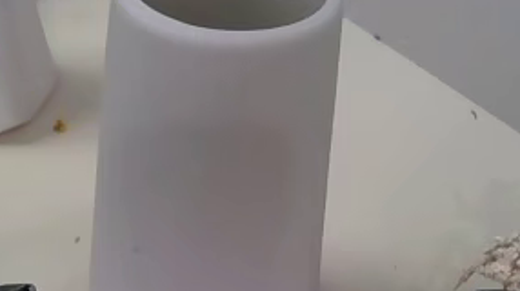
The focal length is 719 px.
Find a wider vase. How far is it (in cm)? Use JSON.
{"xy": [210, 184], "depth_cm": 18.3}
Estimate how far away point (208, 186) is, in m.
0.18
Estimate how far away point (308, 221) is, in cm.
20.5
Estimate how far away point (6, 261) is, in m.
0.30
